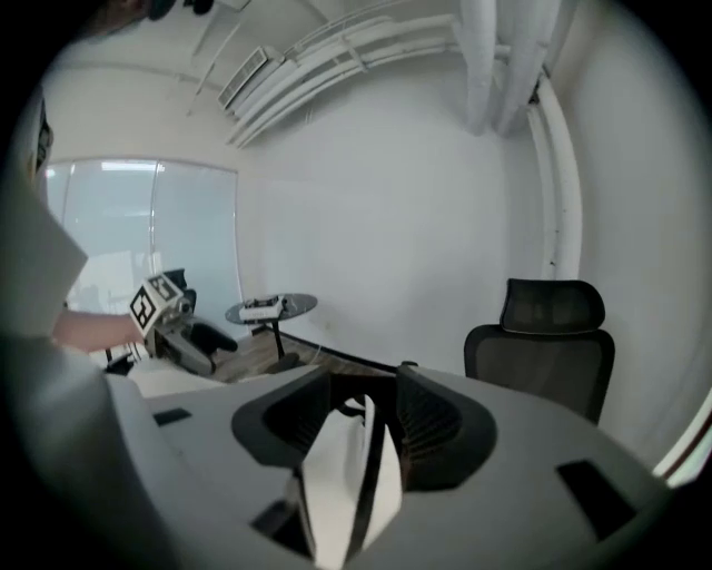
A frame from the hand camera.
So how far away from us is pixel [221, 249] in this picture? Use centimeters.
In this image, the depth of pixel [221, 249] is roughly 188.8cm.

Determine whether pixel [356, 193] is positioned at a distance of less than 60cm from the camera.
Nope.

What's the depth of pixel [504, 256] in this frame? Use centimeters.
The distance from the camera to pixel [504, 256] is 94.1cm.

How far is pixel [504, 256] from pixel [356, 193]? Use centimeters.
The distance separating pixel [504, 256] and pixel [356, 193] is roughly 126.8cm.

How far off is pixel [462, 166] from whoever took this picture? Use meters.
Measured from the camera, pixel [462, 166] is 0.955m away.

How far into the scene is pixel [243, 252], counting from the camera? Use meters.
The range from the camera to pixel [243, 252] is 2.123m.

